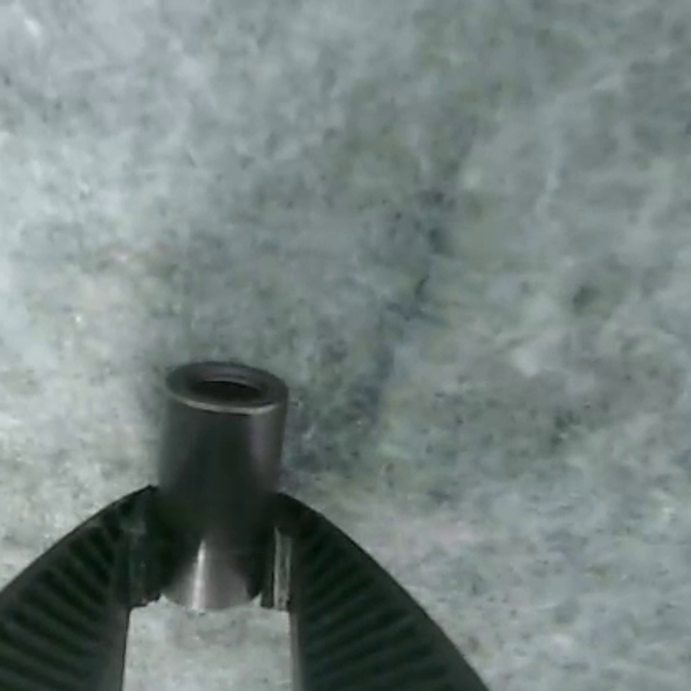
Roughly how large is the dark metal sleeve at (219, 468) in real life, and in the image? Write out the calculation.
Physical size ≈ 3.8 cm
Edges: (207, 608), (229, 364)
Apparent size = √((229 − 207)² + (608 − 364)²) = 245 px
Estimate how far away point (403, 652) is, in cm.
9.0
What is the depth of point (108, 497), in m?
0.128
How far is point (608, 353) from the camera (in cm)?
11.5
